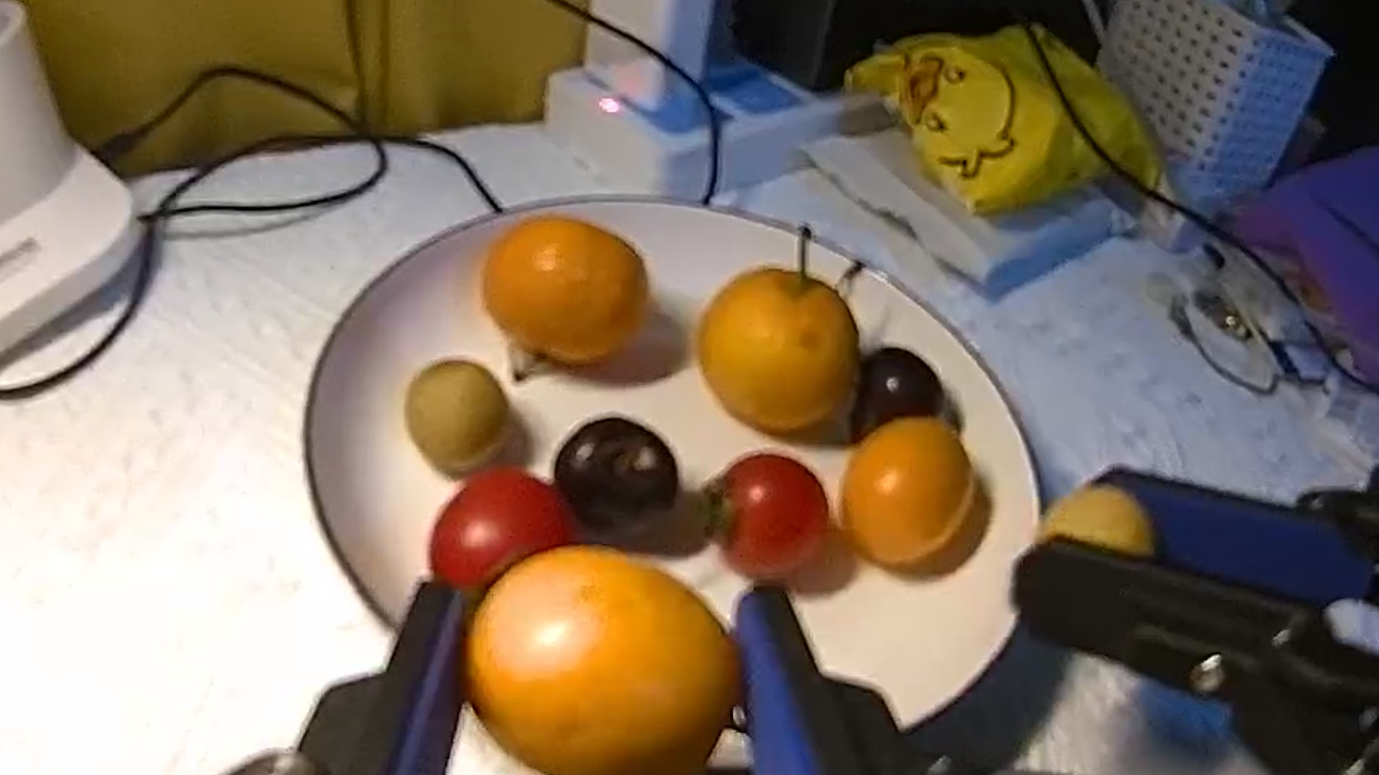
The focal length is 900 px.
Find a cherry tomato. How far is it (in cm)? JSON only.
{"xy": [501, 516], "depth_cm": 17.6}
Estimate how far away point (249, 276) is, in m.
0.27
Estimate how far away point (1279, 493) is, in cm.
25.1
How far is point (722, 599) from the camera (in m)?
0.20
